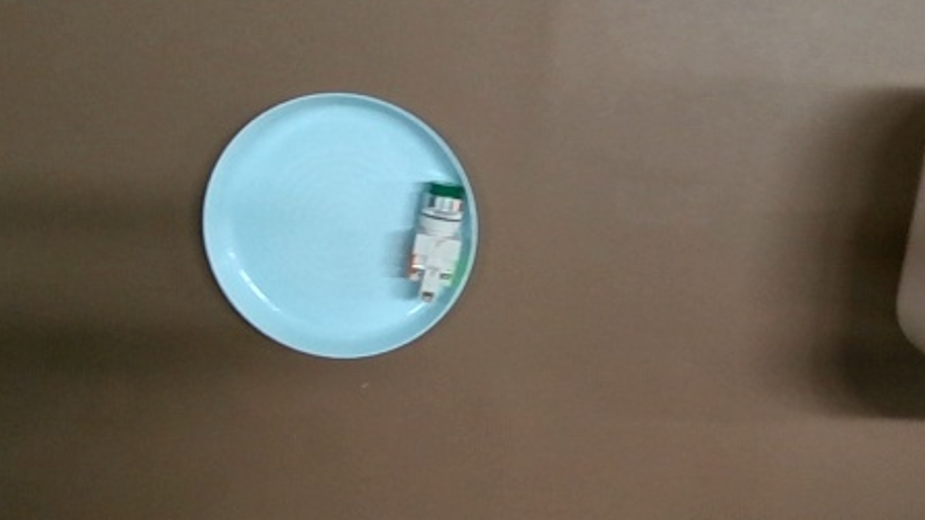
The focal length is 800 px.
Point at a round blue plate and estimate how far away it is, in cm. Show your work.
Location: (315, 191)
Edge pixels: (203, 225), (476, 225)
Apparent size = 476 - 203 = 273 px
Physical size ≈ 18.6 cm
Depth = focal length · physical size / apparent size = 800 · 18.6 / 273 = 54.5 cm
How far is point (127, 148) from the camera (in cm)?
54.0
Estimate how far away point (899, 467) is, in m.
0.652
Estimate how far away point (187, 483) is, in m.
0.604
